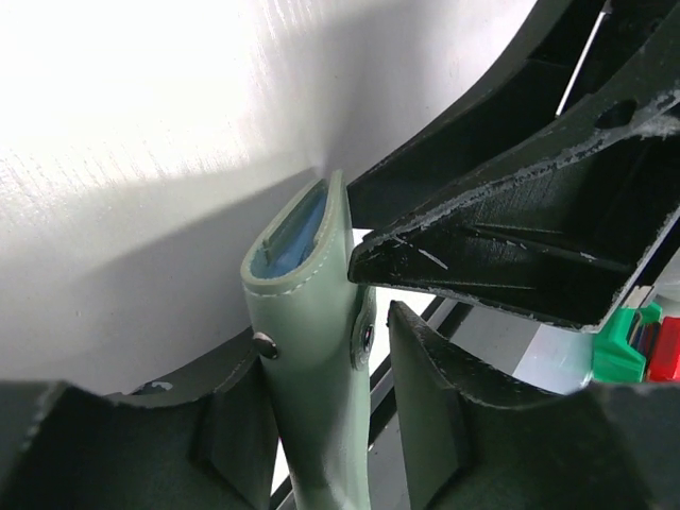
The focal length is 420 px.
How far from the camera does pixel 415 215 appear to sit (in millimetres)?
120

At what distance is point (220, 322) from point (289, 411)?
0.04 meters

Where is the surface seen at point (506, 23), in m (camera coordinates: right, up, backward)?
(0.092, 0.133, -0.225)

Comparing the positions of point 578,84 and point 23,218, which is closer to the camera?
point 23,218

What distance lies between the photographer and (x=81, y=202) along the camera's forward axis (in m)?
0.09

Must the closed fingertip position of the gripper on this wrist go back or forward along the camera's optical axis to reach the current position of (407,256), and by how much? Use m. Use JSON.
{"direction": "back", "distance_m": 0.025}

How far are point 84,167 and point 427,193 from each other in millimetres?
109

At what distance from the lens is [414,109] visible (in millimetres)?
179

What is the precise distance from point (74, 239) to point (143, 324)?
2.9 centimetres

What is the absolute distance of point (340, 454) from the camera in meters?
0.13

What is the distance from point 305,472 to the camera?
0.416ft

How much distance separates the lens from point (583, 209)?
4.75 inches

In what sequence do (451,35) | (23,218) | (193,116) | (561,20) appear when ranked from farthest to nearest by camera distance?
(451,35), (561,20), (193,116), (23,218)

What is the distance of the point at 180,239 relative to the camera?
114 millimetres

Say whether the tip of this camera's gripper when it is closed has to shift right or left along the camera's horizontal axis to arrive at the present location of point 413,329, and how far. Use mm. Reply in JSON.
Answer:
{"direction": "right", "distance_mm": 22}

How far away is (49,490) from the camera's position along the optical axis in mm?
34

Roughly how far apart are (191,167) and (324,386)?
0.07m

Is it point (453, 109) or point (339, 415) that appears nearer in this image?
point (339, 415)

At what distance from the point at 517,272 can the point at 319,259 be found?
68mm

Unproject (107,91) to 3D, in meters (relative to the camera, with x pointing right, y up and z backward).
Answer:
(-0.051, 0.039, -0.092)

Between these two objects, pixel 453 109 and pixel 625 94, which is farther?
pixel 453 109

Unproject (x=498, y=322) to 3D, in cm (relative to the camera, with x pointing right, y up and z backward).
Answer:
(12.6, -4.4, -32.5)

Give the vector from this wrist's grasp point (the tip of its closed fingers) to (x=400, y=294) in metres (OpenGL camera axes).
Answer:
(0.033, 0.002, -0.064)

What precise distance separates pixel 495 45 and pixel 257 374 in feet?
0.71

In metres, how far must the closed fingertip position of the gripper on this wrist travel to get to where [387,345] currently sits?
0.07

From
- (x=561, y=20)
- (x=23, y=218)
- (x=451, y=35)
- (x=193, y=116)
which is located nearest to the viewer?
(x=23, y=218)

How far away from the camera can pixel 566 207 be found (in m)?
0.12
